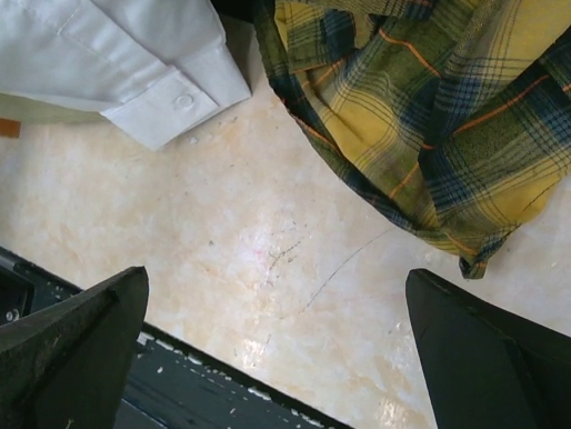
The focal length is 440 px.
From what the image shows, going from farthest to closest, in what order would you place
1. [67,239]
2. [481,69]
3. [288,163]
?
[67,239] → [288,163] → [481,69]

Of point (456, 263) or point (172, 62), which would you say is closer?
point (456, 263)

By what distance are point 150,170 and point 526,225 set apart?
0.989 feet

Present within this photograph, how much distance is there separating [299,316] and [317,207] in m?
0.078

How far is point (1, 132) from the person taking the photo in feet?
1.619

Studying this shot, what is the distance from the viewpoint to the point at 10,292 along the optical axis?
18.32 inches

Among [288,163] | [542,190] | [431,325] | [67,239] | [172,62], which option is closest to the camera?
[431,325]

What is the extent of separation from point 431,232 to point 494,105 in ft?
0.261

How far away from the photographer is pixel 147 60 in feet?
0.919

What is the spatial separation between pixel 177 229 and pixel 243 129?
0.103 m

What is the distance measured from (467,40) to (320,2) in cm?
7.2

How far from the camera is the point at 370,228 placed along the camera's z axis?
28.9 cm

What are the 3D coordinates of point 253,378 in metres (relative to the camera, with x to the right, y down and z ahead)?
(-0.024, 0.122, 0.324)

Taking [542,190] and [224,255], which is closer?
[542,190]

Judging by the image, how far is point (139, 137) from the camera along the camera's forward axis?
0.336 m

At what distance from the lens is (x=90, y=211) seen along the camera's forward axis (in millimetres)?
430

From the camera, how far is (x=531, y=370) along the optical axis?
7.6 cm

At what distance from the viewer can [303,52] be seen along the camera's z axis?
304 mm

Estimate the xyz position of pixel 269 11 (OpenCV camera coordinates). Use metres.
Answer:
(-0.012, -0.150, 0.322)

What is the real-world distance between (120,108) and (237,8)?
0.127m

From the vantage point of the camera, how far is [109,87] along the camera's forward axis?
286 millimetres

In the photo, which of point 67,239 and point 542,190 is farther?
point 67,239

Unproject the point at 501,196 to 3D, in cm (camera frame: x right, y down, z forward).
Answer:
(11.3, -1.0, 22.5)
